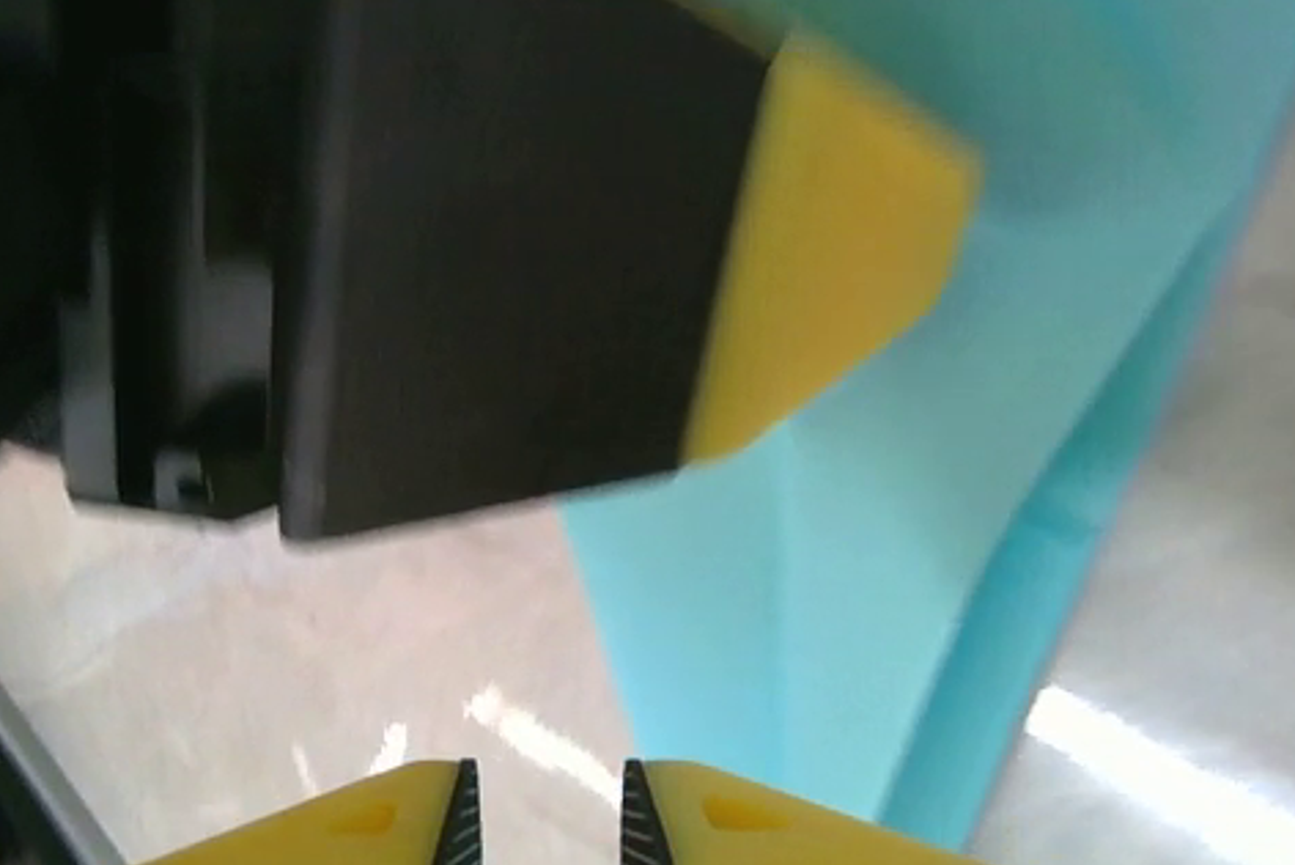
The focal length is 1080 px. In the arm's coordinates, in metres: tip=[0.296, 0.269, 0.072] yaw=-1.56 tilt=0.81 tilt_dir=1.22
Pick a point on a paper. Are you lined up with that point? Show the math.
Paper: at (904, 572)
Spot straight below the gripper: (896, 611)
Offset right in the picture ~ 0.001 m
Offset up in the picture ~ 0.006 m
Picture right, in the arm's axes = (cos(yaw), sin(yaw)) = (cos(-1.56), sin(-1.56)) = (0.011, -1.000)
Picture up, in the arm's axes = (-sin(yaw), cos(yaw)) = (1.000, 0.011)
Move = offset right * picture right + offset up * picture up = 0.001 * (0.011, -1.000) + 0.006 * (1.000, 0.011) = (0.006, -0.001) m
Target = tip + move = (0.296, 0.269) + (0.006, -0.001) = (0.302, 0.268) m
Length of the move = sqrt(0.006**2 + (-0.001)**2) = 0.006 m
Lined up (within 0.02 m)? 0.006 < 0.02, so yes
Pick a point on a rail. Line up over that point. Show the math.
Rail: at (4, 712)
Spot straight below the gripper: (896, 611)
Offset right in the picture ~ -0.368 m
Offset up in the picture ~ -0.144 m
Picture right, in the arm's axes = (cos(yaw), sin(yaw)) = (cos(-1.56), sin(-1.56)) = (0.011, -1.000)
Picture up, in the arm's axes = (-sin(yaw), cos(yaw)) = (1.000, 0.011)
Move = offset right * picture right + offset up * picture up = -0.368 * (0.011, -1.000) + (-0.144) * (1.000, 0.011) = (-0.148, 0.366) m
Target = tip + move = (0.296, 0.269) + (-0.148, 0.366) = (0.148, 0.635) m
Length of the move = sqrt((-0.148)**2 + 0.366**2) = 0.395 m
Lined up before the move (within 0.02 m)? 0.395 >= 0.02, so no
